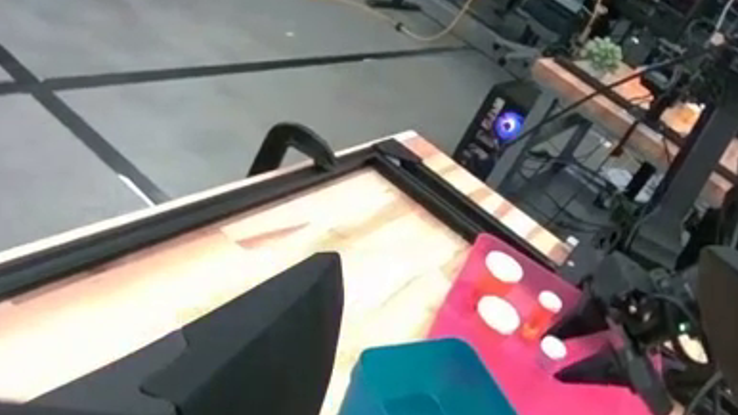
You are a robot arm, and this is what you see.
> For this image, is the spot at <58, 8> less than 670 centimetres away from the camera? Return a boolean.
true
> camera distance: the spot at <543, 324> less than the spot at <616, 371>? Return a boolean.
false
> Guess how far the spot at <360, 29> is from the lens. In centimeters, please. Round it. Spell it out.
four hundred nineteen centimetres
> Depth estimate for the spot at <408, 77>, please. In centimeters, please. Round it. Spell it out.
three hundred eighty-six centimetres
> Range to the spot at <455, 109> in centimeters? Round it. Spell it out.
three hundred seventy-nine centimetres
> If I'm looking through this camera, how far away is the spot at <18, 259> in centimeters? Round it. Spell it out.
fifty-two centimetres
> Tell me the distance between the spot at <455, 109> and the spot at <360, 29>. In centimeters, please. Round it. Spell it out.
ninety-three centimetres
